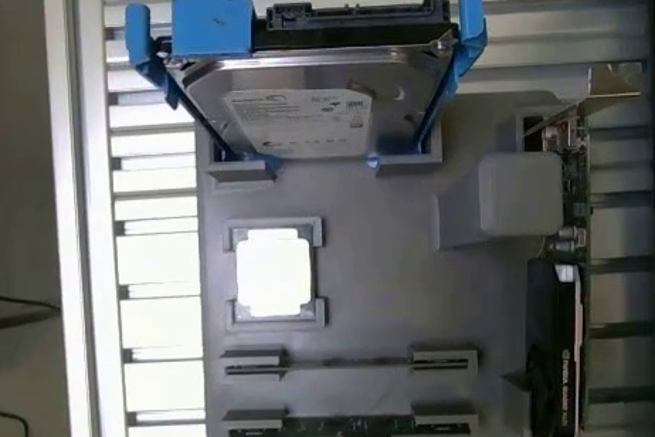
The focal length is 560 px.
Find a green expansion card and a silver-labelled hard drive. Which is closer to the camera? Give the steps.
Green expansion card: at (563, 342), depth ≈ 25.8 cm
Silver-labelled hard drive: at (311, 92), depth ≈ 21.5 cm
Comparison: 21.5 < 25.8
Closer: silver-labelled hard drive
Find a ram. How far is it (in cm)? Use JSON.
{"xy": [321, 422], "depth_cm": 33.1}
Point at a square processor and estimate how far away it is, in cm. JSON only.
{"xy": [274, 275], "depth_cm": 32.1}
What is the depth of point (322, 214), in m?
0.332
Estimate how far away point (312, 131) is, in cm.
26.5
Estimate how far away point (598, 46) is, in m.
0.333
